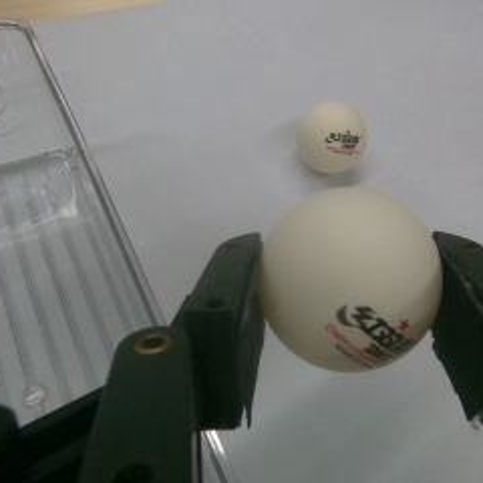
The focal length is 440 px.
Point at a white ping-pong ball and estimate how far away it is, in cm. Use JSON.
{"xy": [351, 278], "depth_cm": 6.7}
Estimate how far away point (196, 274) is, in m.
0.209
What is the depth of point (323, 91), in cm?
29.7
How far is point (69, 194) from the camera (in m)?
0.221
